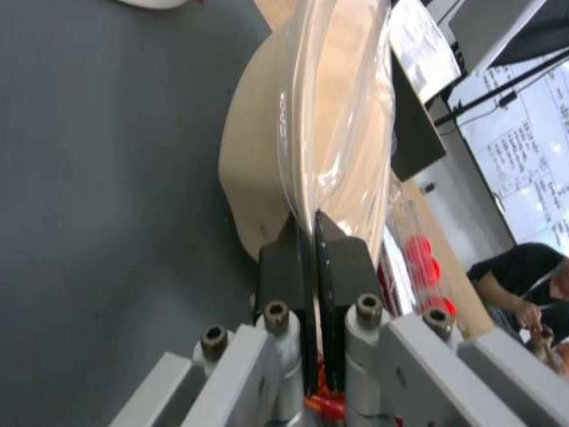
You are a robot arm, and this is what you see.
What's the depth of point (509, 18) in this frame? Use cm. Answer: It's about 92.1 centimeters away.
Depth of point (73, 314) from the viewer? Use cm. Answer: About 10.9 centimeters from the camera.
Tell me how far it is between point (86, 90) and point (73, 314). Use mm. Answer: The distance is about 79 millimeters.
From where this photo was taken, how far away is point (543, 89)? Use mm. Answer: I'd say 2012 millimeters.
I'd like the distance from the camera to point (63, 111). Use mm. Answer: It's about 132 millimeters away.
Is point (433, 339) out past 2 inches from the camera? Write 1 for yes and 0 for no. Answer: 1
